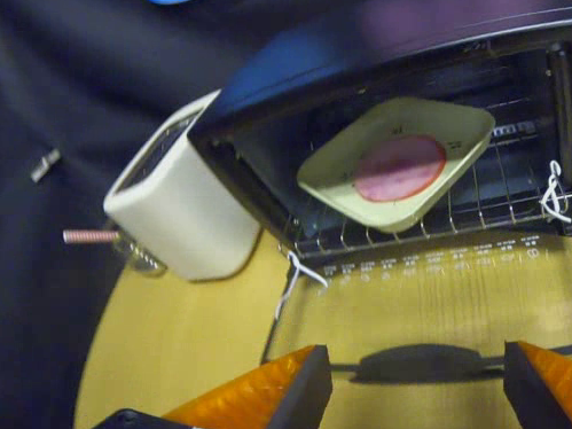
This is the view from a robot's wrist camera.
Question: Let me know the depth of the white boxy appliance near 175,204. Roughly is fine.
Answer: About 38 cm.

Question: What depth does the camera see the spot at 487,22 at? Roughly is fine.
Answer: About 17 cm from the camera.

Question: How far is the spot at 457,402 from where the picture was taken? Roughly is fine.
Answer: 22 cm, roughly.

